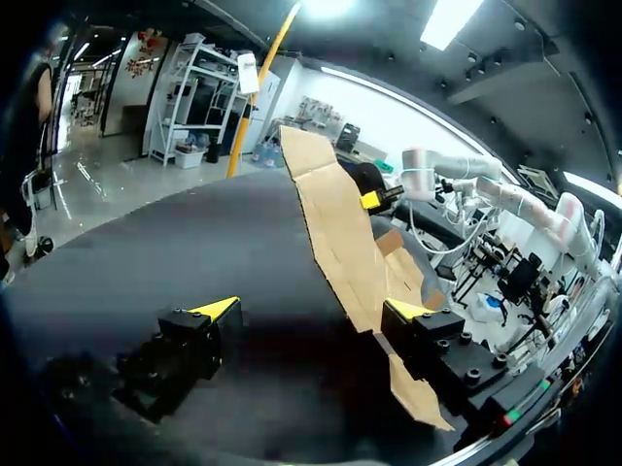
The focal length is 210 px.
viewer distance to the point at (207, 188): 0.46 m
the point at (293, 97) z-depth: 4.41 m
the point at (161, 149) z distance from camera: 2.15 m
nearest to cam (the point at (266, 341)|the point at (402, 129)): the point at (266, 341)
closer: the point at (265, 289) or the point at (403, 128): the point at (265, 289)
